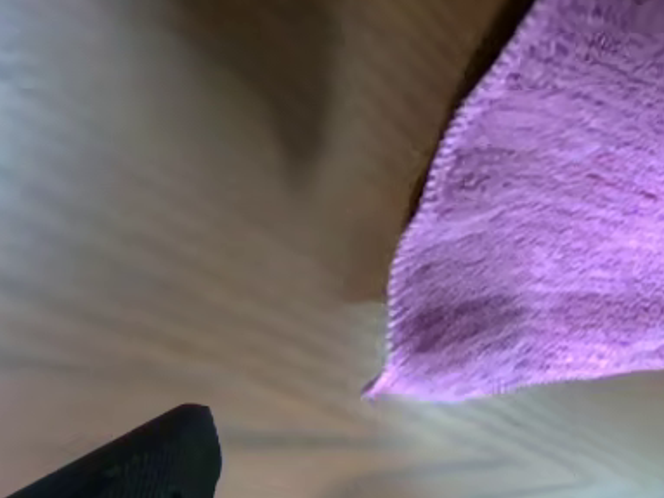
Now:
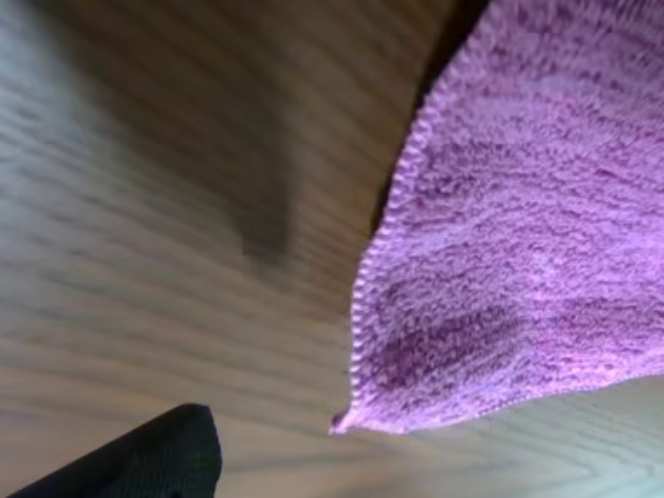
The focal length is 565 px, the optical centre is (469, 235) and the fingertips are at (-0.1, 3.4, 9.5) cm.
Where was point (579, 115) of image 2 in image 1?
[573, 127]
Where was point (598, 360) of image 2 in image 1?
[591, 350]
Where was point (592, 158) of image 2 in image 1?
[584, 163]
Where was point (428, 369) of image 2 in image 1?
[449, 340]
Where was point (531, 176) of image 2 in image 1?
[535, 177]
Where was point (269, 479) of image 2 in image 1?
[295, 459]
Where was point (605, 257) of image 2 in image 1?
[596, 254]
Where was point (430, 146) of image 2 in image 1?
[459, 148]
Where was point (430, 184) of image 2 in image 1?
[457, 179]
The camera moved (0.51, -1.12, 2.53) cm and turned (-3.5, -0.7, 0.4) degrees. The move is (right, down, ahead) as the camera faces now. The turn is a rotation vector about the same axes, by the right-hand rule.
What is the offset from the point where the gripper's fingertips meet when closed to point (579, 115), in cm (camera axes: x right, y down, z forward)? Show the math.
Match in image 1: (573, 127)
Lens distortion: small
With the camera's turn undone = (573, 127) rotated by (3.5, 0.7, -0.4) degrees = (581, 90)
Shift in y = 90 − 115 = -25 px
Pixels from centre = 90 − 235 = -145 px
Depth = (focal length × move down − pixels from centre × move ahead) / shift = (565 × (-1.12) − (-145) × 2.53) / (-25) = (-632.8 − (-366.85)) / (-25) = -265.95 / (-25) = 10.6 cm
Right of the camera = (x − centre x) × depth / focal length = (579 − 469) × 10.6 / 565 = 2.1 cm
Down from the camera = (y − centre y) × depth / focal length = (115 − 235) × 10.6 / 565 = -2.3 cm
Offset = (right, down, depth) − fingertips = (2.1, -2.3, 10.6) − (-0.1, 3.4, 9.5) = (2.2, -5.7, 1.1) cm
Between the fingers? no
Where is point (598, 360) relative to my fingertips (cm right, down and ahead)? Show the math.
Match in image 1: (591, 350)
Lens distortion: small
With the camera's turn undone = (591, 350) rotated by (3.5, 0.7, -0.4) degrees = (598, 314)
Shift in y = 314 − 360 = -46 px
Pixels from centre = 314 − 235 = 79 px
Depth = (focal length × move down − pixels from centre × move ahead) / shift = (565 × (-1.12) − 79 × 2.53) / (-46) = (-632.8 − 199.87) / (-46) = -832.67 / (-46) = 18.1 cm
Right of the camera = (x − centre x) × depth / focal length = (598 − 469) × 18.1 / 565 = 4.1 cm
Down from the camera = (y − centre y) × depth / focal length = (360 − 235) × 18.1 / 565 = 4.0 cm
Offset = (right, down, depth) − fingertips = (4.1, 4.0, 18.1) − (-0.1, 3.4, 9.5) = (4.2, 0.6, 8.6) cm
Between the fingers? no
